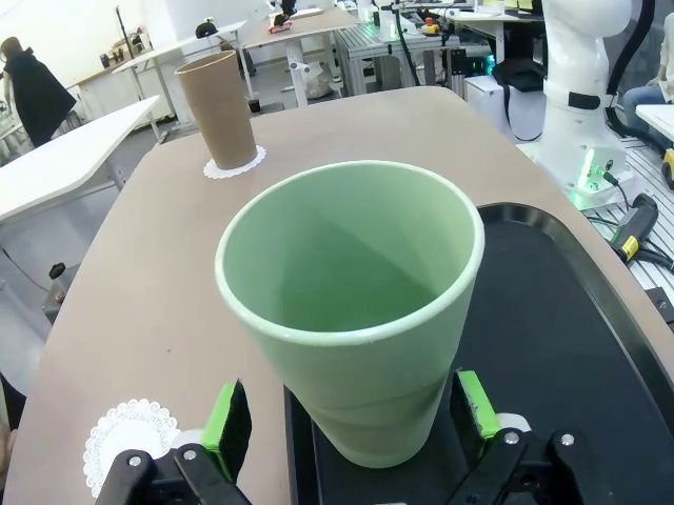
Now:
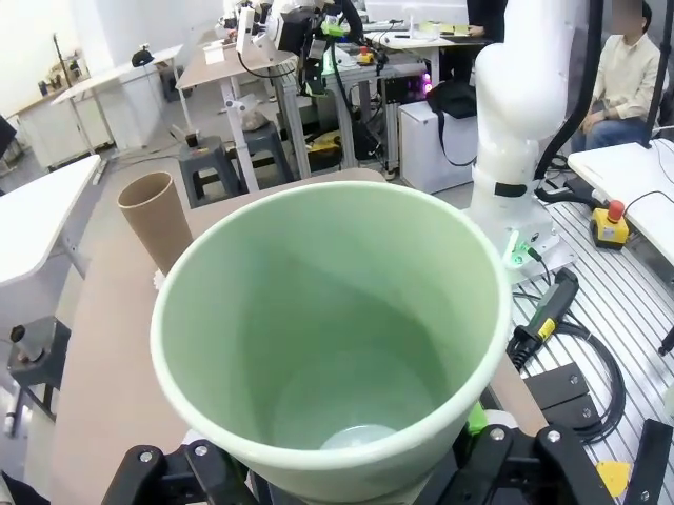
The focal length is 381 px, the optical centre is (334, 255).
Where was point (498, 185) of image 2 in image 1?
[572, 95]
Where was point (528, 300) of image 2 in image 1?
[605, 225]
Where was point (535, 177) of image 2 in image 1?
[608, 91]
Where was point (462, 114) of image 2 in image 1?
[528, 87]
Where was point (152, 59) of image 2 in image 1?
[216, 31]
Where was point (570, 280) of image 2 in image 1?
[649, 205]
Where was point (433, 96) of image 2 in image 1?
[498, 71]
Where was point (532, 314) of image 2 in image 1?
[610, 236]
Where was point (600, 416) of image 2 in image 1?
out of view
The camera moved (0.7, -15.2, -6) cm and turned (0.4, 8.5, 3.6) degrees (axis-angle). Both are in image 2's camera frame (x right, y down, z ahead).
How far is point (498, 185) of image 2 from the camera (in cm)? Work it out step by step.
Same point in image 1: (572, 95)
Lens distortion: too large to triangulate
Estimated depth: about 59.8 cm
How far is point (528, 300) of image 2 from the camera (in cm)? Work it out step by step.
Same point in image 1: (605, 225)
Lens distortion: too large to triangulate
Estimated depth: about 63.7 cm
